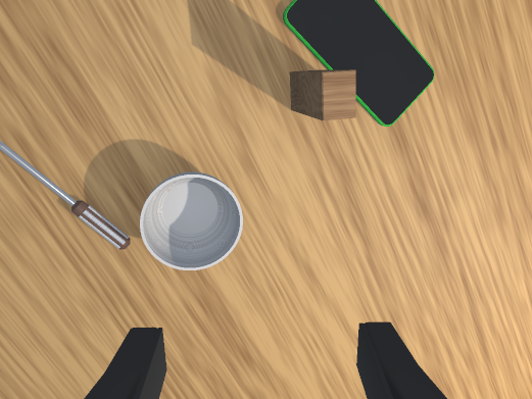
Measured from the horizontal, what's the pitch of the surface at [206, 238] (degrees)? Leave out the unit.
56
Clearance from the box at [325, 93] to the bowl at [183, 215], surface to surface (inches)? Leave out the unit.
3.5
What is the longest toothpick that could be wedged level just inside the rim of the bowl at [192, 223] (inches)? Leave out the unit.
3.2
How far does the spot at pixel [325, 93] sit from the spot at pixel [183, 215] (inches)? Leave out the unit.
7.0
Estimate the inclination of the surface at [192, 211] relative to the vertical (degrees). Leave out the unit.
90
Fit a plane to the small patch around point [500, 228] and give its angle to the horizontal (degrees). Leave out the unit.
0
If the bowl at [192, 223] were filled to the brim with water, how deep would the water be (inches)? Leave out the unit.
1.6
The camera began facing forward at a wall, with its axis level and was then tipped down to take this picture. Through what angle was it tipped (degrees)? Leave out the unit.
69
